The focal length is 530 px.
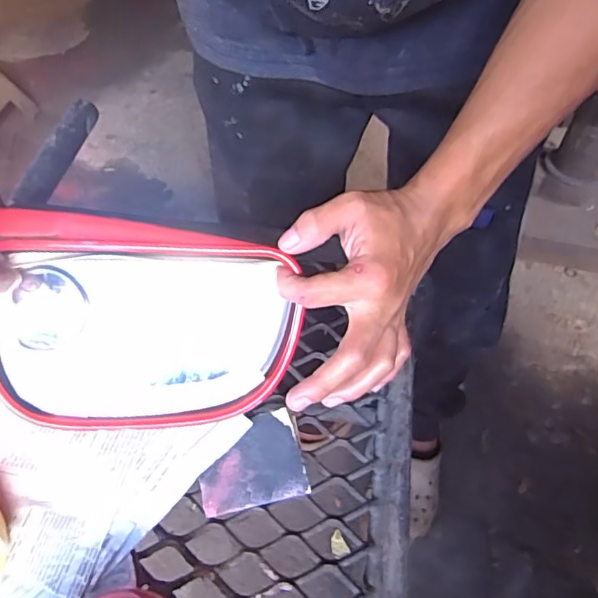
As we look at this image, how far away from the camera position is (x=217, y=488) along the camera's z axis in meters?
0.346

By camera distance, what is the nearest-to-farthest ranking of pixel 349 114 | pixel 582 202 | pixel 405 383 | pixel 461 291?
pixel 405 383 < pixel 349 114 < pixel 461 291 < pixel 582 202

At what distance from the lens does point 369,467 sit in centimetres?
36.9

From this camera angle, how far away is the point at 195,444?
0.358 m

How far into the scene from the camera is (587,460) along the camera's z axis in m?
0.936

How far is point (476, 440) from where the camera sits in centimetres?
92.6

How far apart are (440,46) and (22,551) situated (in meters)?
0.437

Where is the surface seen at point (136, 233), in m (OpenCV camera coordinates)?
(-0.104, -0.042, 0.341)

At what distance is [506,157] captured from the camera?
317mm

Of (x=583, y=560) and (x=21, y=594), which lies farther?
(x=583, y=560)

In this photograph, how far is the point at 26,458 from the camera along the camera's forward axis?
36.3 cm

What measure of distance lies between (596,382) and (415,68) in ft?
2.804

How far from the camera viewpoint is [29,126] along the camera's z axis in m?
1.443

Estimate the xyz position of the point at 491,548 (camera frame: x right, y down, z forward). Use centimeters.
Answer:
(29.6, 38.3, 82.0)

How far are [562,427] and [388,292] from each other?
2.641 feet

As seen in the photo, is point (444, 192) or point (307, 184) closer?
point (444, 192)

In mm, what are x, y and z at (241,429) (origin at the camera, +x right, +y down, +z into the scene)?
(-39, 88, 360)

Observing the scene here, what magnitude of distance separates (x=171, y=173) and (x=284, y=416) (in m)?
1.103

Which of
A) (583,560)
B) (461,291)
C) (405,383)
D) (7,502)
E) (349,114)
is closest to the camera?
(7,502)

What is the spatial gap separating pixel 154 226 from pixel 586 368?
3.168ft

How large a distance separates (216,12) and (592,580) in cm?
91.0

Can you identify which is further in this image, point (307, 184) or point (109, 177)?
point (109, 177)

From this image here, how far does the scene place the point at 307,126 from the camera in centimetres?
48.1
